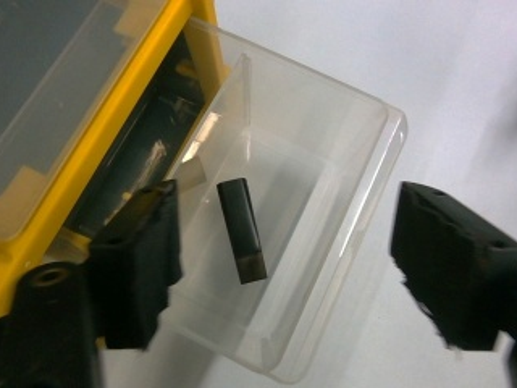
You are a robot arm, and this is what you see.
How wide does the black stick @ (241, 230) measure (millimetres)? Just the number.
16
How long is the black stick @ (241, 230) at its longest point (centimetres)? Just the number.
5.9
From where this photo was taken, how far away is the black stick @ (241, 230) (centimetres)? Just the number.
20.2
